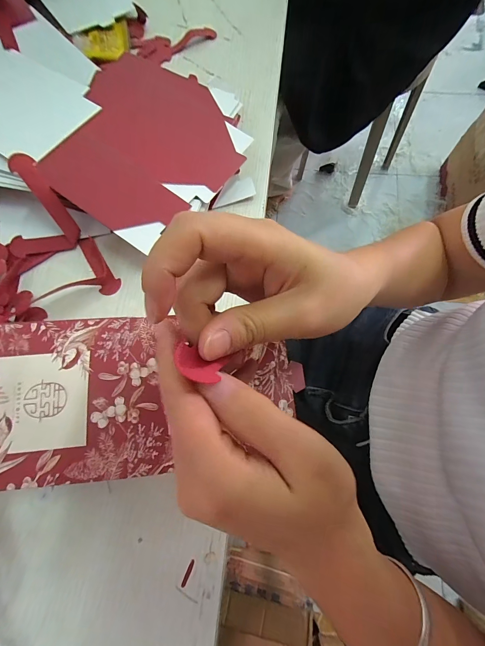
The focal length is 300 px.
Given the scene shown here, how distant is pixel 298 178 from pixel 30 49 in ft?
3.275

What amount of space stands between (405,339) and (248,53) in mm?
395

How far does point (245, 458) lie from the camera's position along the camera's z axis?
11.4 centimetres

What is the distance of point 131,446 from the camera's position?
0.180 m

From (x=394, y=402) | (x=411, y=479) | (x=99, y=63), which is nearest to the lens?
(x=411, y=479)

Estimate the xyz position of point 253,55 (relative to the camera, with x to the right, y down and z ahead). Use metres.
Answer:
(0.013, -0.332, 0.374)

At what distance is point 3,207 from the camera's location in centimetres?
30.9

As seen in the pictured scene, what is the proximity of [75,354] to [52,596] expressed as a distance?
17.4 cm

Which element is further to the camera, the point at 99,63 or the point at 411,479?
the point at 99,63

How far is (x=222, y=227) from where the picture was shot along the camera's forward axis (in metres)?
0.113

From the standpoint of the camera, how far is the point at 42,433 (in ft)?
0.587

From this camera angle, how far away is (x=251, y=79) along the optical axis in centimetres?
35.7

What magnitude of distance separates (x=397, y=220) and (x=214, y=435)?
1.236 m

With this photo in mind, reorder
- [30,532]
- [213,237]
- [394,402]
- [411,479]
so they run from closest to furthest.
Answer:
[213,237] < [30,532] < [411,479] < [394,402]

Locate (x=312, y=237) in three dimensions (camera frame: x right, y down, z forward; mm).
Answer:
(256, -315, 1110)

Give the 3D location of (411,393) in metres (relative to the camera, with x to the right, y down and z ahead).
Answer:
(0.155, 0.064, 0.277)

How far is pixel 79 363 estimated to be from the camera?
0.629ft

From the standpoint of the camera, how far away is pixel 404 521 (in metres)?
0.266

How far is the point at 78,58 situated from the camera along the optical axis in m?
0.332

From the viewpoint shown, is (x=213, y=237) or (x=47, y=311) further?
(x=47, y=311)

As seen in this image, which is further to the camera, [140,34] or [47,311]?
[140,34]

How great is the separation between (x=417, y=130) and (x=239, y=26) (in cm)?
114.0

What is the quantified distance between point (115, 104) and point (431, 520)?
0.483 metres
